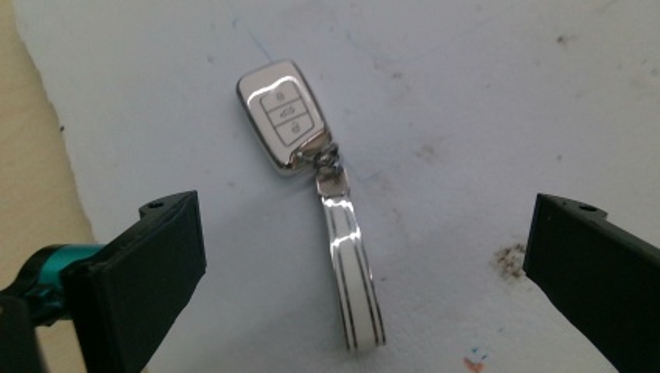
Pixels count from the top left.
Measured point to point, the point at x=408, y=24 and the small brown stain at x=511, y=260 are 0.166 metres apart.
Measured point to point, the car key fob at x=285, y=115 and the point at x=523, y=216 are 0.144 metres apart.
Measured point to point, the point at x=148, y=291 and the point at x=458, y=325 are 0.144 metres apart.
